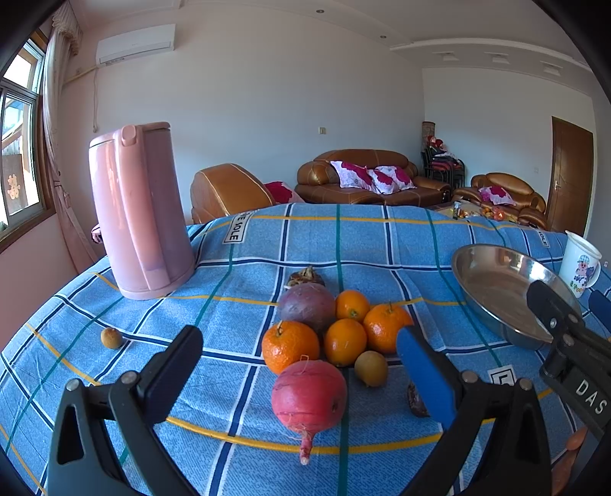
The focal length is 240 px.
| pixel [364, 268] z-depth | 12.0 in. |
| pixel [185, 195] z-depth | 82.3 in. |
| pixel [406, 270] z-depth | 12.2 in. |
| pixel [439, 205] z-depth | 106.3 in. |
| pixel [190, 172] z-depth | 79.8 in. |
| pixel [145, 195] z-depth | 7.3 in. |
